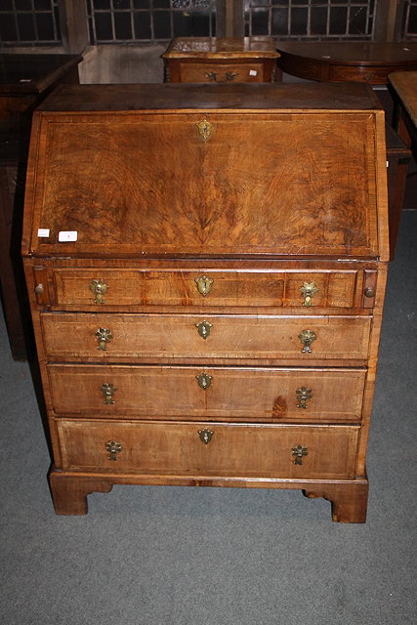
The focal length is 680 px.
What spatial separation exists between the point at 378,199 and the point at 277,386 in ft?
2.50

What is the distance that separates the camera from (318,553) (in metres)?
2.65

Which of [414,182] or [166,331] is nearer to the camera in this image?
[166,331]

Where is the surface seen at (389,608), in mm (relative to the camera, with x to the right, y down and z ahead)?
(644, 1056, 2420)

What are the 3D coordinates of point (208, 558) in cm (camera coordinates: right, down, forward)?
(0, 95, 264)

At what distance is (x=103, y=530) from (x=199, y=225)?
134 cm

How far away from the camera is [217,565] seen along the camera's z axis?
2.61 m

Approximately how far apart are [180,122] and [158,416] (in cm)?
110

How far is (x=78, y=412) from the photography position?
262 cm

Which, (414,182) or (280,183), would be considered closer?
(280,183)

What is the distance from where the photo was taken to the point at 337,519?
9.09 ft

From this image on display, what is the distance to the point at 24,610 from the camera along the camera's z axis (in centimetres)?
243

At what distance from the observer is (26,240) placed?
2295 mm

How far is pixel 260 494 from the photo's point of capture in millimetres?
2953

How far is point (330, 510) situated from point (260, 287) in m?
1.13

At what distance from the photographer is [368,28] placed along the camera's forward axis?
6.23m

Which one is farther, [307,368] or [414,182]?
[414,182]

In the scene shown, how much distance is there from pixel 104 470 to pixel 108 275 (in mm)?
876

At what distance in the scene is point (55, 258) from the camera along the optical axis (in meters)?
2.29

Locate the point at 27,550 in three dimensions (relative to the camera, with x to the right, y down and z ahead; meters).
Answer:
(-0.71, 0.94, 2.68)

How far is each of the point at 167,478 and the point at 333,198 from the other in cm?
128
